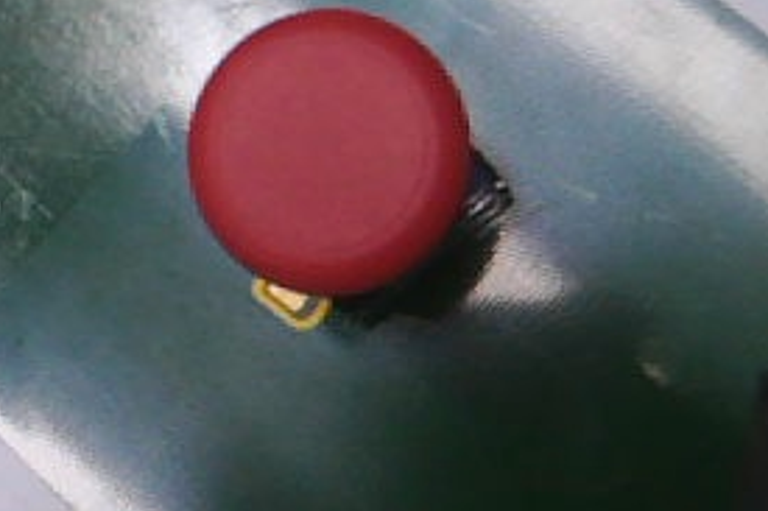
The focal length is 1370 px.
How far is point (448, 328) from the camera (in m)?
0.24
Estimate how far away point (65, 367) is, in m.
0.26
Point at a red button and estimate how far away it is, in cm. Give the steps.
Location: (330, 129)
Opposite edges: (231, 53), (431, 252)
Size in pixels = sqrt((431 - 231)^2 + (252 - 53)^2) = 282 px
Physical size ≈ 3.4 cm
Depth = focal length * physical size / size in pixels = 1370 * 3.4 / 282 = 16.5 cm
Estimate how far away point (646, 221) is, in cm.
24.1
